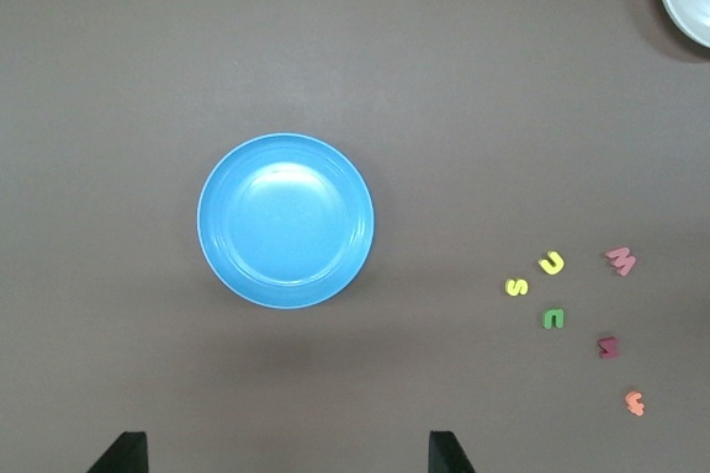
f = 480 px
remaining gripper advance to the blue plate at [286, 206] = 0.398m
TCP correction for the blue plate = Left 0.028m and up 0.090m
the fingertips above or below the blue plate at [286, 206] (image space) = Below
